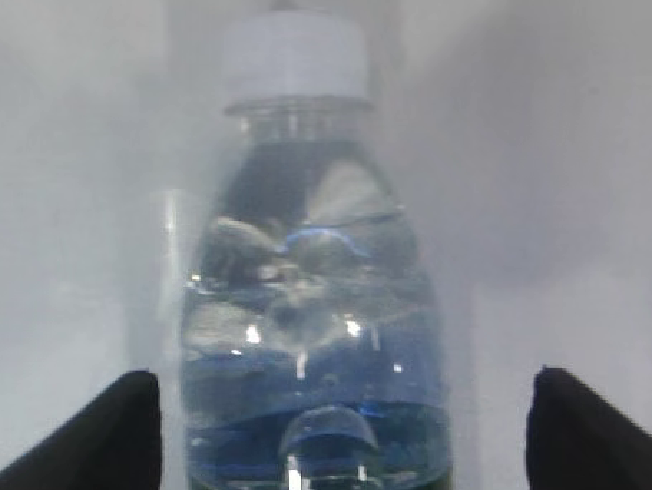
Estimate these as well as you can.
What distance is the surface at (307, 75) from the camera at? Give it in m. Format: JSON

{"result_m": 0.185}

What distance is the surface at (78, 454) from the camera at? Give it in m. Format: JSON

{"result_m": 0.090}

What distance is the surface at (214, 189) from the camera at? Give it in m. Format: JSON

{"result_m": 0.185}

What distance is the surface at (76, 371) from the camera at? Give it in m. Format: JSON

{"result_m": 0.185}

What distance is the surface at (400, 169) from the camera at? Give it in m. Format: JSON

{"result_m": 0.191}

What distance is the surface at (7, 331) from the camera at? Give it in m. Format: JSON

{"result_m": 0.182}

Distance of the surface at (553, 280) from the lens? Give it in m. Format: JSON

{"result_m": 0.198}

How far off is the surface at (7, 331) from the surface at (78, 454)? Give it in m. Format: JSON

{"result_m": 0.105}

